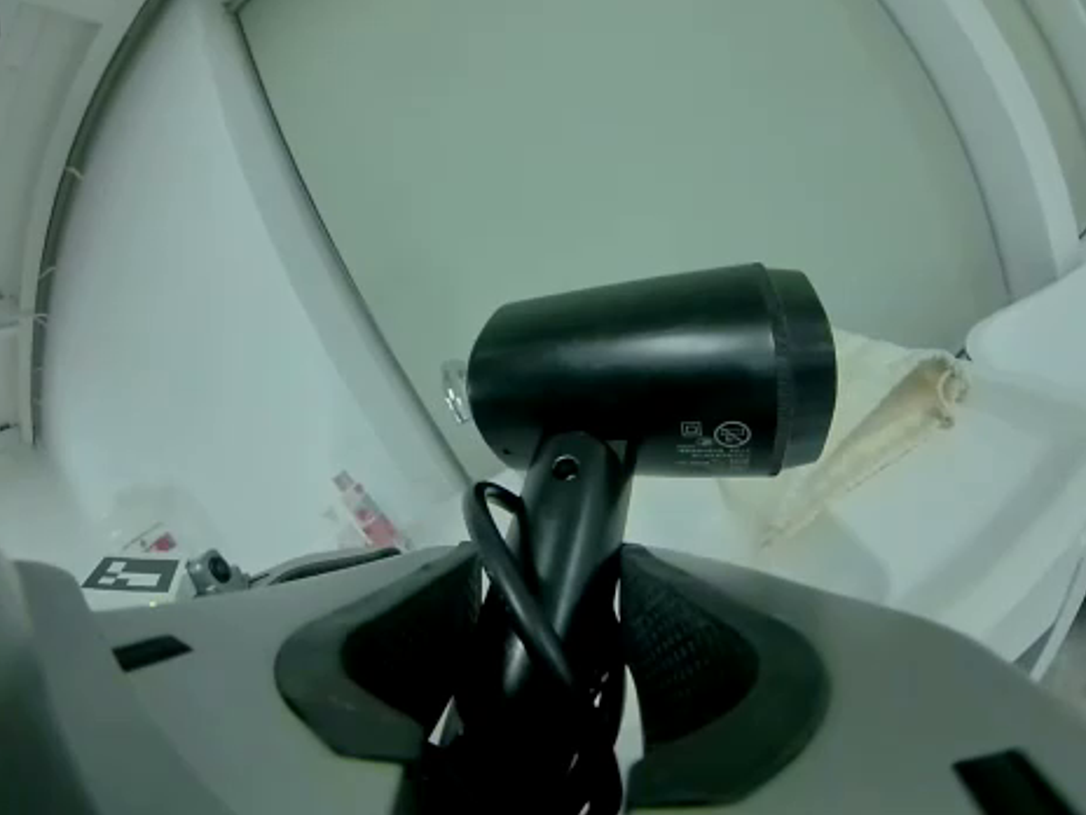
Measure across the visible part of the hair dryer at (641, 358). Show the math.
Real size ≈ 6.9 cm
Opposite edges: (641, 279), (641, 471)
Apparent size = 471 − 279 = 192 px
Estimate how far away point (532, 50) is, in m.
0.601
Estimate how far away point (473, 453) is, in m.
0.799
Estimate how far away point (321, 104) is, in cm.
68.3
